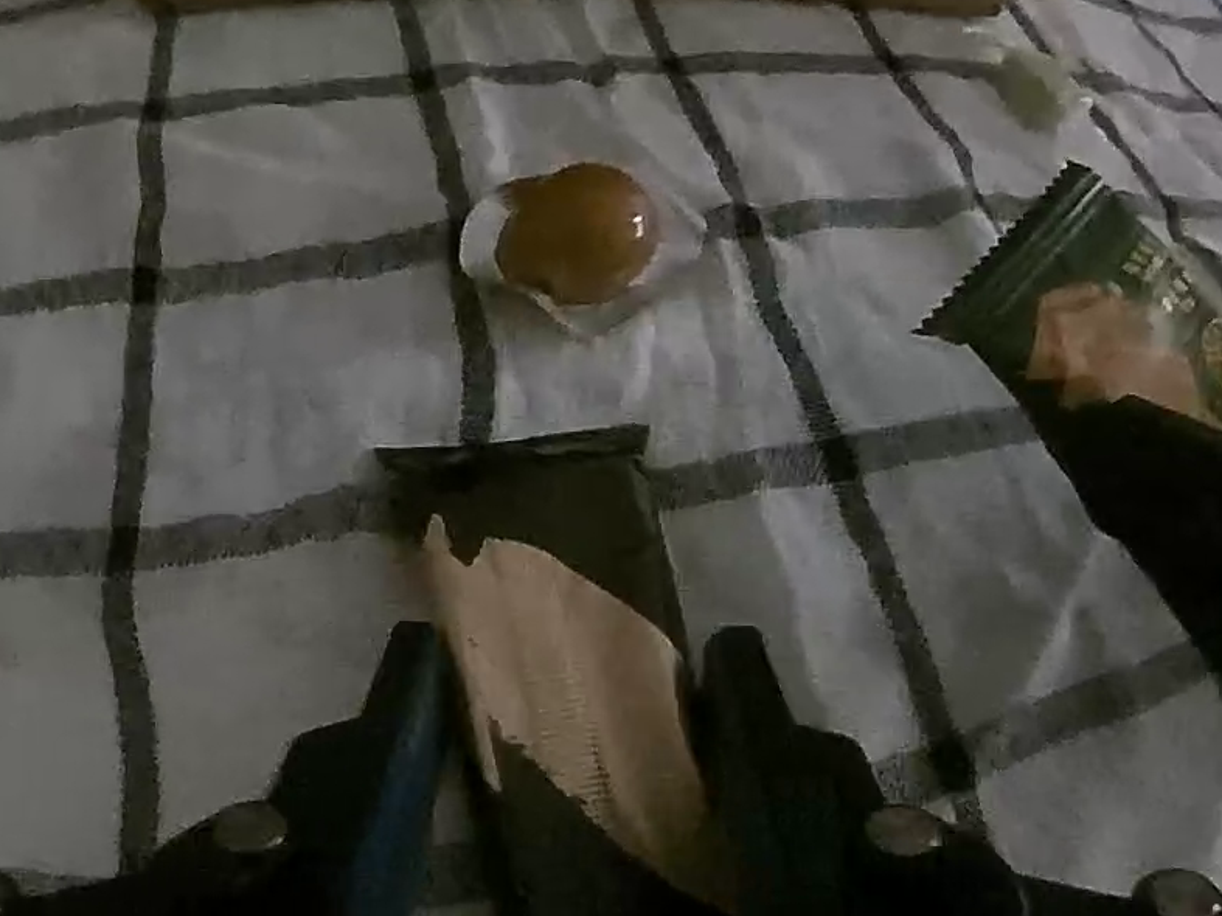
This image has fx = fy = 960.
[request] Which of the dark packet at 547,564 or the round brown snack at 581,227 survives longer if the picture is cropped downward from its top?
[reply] the dark packet
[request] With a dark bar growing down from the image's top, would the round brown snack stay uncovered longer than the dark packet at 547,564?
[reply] no
